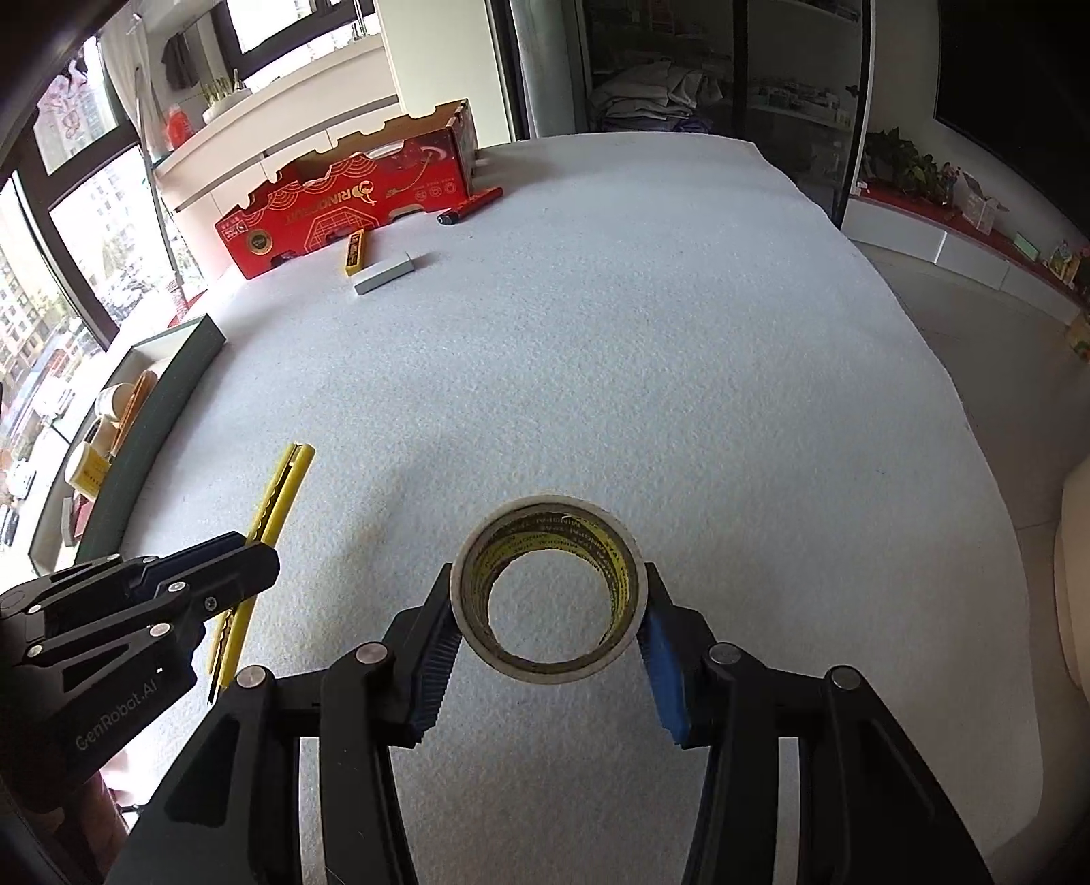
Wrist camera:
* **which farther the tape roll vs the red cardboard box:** The red cardboard box.
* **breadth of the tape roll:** 1.9 in.
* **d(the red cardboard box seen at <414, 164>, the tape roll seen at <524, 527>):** 15.1 in.
